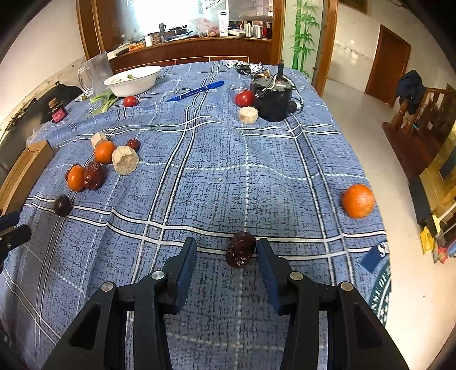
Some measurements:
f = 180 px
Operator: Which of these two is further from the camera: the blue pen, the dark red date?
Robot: Seen from the camera, of the blue pen and the dark red date the further one is the blue pen.
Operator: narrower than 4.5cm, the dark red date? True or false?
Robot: true
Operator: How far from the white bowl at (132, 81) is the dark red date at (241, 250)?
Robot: distance from the dark red date to the white bowl is roughly 39.5cm
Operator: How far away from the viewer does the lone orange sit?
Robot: The lone orange lies at roughly 11.6cm from the camera.
